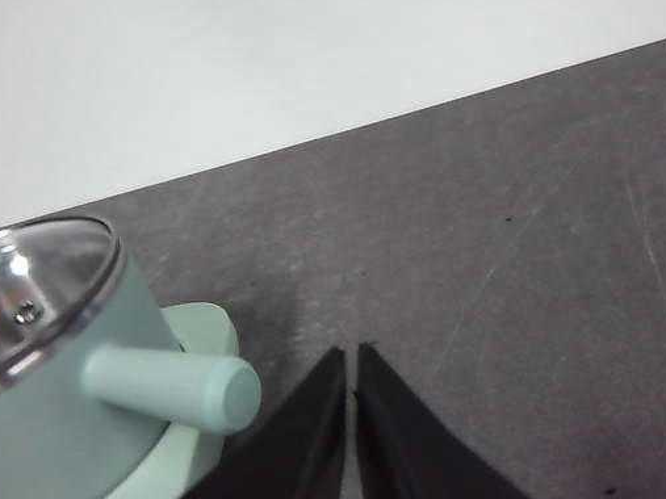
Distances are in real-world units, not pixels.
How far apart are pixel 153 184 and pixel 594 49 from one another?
584mm

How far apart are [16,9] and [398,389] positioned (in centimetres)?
75.6

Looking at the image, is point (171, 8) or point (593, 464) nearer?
point (593, 464)

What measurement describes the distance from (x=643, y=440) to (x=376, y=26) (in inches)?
21.06

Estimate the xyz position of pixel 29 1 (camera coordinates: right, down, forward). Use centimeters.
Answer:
(-34.7, -28.4, 67.9)

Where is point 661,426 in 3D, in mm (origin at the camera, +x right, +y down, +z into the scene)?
(165, 89, 299)

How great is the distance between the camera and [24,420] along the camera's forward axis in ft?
0.88

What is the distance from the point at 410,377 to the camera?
1.239 feet

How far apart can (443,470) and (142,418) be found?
0.27 m

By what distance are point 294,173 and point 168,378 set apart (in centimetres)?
45.6

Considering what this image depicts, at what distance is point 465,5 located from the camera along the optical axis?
26.21 inches

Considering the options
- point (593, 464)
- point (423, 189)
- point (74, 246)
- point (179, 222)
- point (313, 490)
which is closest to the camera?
point (313, 490)

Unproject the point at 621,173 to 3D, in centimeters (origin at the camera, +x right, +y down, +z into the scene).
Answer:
(24.1, -6.3, 48.7)

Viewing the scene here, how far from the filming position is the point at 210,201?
698 mm

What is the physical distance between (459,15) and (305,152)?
243 mm

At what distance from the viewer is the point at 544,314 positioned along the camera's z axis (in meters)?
0.39

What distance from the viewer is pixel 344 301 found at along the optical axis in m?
0.46

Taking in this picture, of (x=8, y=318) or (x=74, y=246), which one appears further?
(x=74, y=246)

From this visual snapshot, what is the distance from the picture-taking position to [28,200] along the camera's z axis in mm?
824

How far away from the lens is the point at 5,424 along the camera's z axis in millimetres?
266

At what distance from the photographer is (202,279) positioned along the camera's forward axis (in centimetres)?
55.7

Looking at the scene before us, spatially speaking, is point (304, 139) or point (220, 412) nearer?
point (220, 412)

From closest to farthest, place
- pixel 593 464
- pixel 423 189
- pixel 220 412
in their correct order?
pixel 220 412 → pixel 593 464 → pixel 423 189
